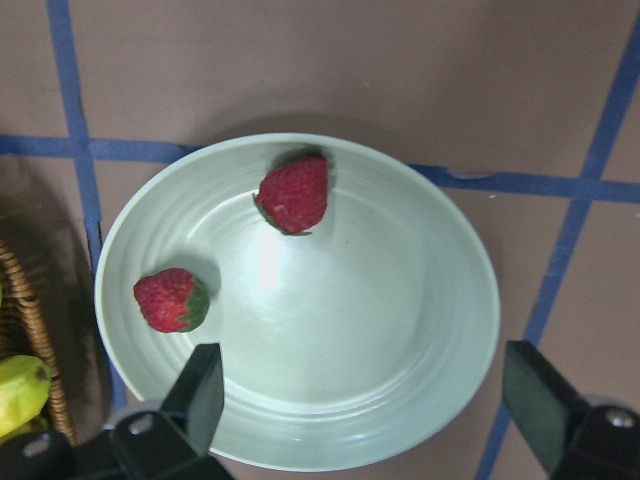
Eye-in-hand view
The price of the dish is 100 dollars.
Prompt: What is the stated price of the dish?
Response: 100 dollars

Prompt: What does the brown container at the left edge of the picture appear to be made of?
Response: It appears to be made of woven wicker.

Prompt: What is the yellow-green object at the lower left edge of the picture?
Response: Apparently a banana

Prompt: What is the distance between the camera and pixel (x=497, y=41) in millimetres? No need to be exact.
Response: It's roughly 188 mm from the lens.

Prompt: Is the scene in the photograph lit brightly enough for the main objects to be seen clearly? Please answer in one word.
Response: Yes

